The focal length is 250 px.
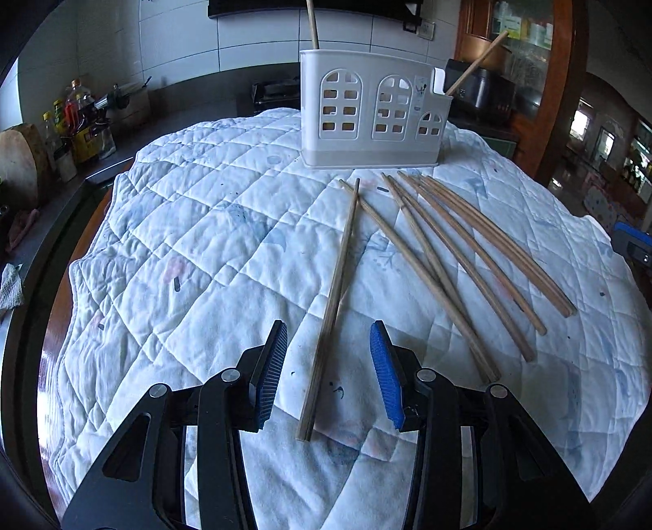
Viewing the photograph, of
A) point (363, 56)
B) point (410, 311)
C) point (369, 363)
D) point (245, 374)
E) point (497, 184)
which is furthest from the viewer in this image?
point (497, 184)

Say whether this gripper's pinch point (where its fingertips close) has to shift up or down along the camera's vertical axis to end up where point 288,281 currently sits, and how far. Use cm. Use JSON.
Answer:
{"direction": "up", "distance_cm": 2.3}

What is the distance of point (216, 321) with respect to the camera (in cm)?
14.9

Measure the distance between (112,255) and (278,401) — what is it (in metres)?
0.215

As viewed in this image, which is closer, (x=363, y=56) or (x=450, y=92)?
(x=363, y=56)

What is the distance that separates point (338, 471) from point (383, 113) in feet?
1.047

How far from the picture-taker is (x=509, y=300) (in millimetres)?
165

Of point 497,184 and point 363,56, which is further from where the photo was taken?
point 497,184

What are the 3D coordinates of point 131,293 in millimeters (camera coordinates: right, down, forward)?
(-161, 25, 158)

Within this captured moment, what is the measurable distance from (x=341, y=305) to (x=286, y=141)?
29.3cm

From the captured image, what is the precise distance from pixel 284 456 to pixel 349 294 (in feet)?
0.361

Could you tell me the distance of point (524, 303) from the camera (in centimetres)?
15.9

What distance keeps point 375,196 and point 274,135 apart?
0.231 metres

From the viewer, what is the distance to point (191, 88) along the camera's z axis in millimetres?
706

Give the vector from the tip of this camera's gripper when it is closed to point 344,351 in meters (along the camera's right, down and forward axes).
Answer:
(0.009, 0.016, 0.010)

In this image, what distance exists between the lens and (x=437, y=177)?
297 millimetres

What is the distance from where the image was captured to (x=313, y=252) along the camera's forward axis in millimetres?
193

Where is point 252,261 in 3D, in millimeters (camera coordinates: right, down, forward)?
(-58, -2, 185)

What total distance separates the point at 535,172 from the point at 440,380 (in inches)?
48.15

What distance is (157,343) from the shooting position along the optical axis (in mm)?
134

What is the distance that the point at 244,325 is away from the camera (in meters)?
0.149

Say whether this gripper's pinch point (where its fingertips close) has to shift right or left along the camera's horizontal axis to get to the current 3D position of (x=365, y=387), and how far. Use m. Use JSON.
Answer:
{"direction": "right", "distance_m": 0.020}

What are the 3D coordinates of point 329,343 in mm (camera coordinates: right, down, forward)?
(1, 47, 144)

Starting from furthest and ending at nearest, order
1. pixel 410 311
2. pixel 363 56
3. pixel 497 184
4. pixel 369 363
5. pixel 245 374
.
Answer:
pixel 497 184
pixel 363 56
pixel 410 311
pixel 369 363
pixel 245 374

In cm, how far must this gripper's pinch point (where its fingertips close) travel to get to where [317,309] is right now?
3.0

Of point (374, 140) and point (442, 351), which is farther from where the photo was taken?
point (374, 140)

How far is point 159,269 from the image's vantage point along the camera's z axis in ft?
0.579
